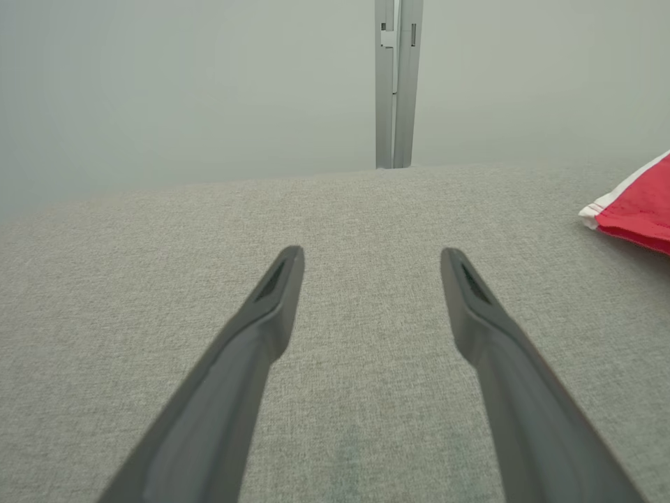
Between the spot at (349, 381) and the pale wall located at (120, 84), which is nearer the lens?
The spot at (349, 381) is in front.
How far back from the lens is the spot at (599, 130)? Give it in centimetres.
It's about 69.2 cm away.
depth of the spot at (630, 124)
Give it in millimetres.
Somewhere near 686 mm.
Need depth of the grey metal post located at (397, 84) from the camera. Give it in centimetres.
Close to 62.1 cm.
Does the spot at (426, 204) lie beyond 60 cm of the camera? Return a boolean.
false
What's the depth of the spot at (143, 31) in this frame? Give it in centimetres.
Approximately 55.2 cm.
